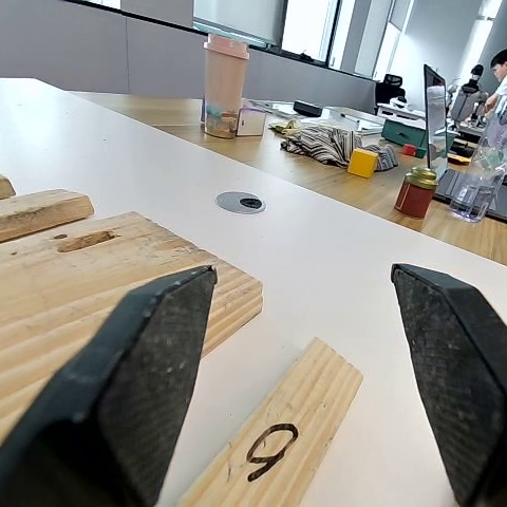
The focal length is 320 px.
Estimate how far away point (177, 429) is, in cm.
7.8
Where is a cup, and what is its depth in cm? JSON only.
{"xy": [227, 55], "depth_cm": 60.2}
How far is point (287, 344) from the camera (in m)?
0.208
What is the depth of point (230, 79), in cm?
62.7
